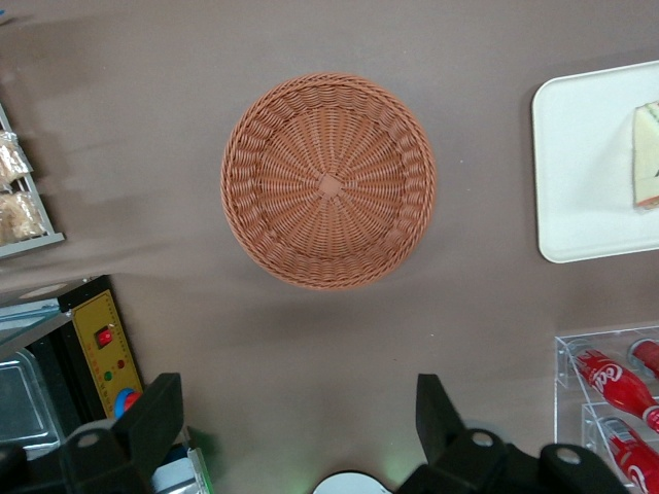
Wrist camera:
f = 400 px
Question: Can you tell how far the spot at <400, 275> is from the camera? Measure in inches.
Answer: 24.5 inches

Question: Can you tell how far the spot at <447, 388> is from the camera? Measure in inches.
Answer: 26.1 inches

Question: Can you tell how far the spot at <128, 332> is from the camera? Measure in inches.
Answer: 26.0 inches

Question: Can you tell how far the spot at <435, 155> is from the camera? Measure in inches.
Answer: 22.8 inches

